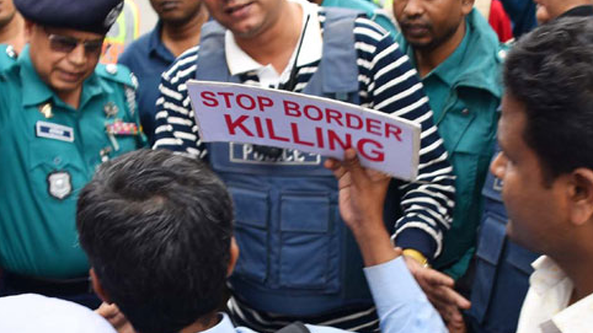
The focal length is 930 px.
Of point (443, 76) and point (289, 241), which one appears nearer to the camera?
point (289, 241)

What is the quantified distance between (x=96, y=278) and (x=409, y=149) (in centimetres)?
70

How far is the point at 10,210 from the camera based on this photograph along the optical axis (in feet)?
9.44

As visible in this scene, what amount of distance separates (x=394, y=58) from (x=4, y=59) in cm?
132

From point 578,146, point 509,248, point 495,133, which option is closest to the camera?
point 578,146

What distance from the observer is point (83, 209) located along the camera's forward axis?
1493 mm

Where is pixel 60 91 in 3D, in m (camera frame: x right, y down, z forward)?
(-0.75, -0.24, 2.96)

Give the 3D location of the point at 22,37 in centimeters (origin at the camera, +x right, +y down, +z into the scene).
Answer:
(-136, -64, 464)

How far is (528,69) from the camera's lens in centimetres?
139

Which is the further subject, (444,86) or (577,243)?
(444,86)

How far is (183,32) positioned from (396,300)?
249 centimetres

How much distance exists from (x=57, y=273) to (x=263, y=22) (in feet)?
3.39

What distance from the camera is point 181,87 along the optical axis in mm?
2526

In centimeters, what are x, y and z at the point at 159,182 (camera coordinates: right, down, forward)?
(-22, 3, 147)

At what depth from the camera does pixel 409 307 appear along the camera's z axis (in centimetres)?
174

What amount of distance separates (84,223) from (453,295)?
92cm

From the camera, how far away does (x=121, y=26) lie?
5.14 metres

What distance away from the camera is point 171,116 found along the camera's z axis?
256 cm

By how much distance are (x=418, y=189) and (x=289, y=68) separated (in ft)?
1.53

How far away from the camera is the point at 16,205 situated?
2.87 metres

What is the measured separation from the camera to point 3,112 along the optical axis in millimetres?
2885

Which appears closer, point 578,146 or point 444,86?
point 578,146

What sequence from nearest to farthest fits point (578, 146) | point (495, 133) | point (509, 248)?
point (578, 146)
point (509, 248)
point (495, 133)
